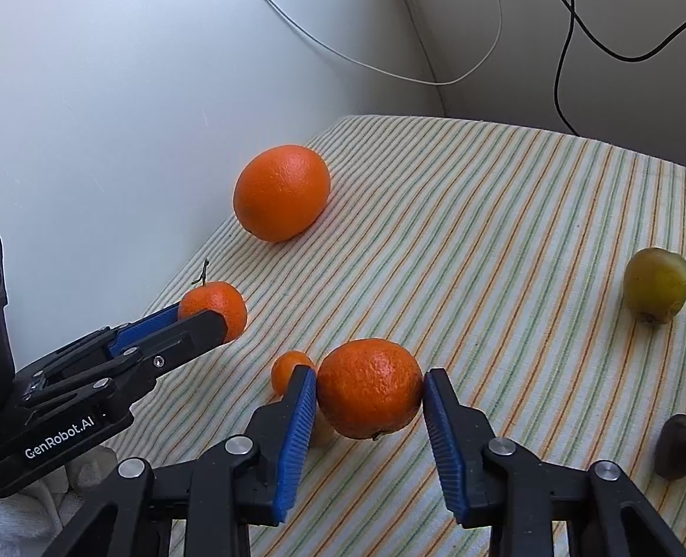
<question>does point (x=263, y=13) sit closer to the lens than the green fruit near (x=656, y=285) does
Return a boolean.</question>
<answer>False</answer>
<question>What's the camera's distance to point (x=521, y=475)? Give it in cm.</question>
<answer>6.1 centimeters</answer>
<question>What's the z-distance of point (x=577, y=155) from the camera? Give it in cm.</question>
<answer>19.0 centimeters</answer>
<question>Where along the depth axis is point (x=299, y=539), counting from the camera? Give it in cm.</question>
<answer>12.5 centimeters</answer>
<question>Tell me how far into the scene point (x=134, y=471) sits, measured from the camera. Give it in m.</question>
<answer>0.063 meters</answer>
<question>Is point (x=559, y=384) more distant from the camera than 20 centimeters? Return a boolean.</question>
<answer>False</answer>
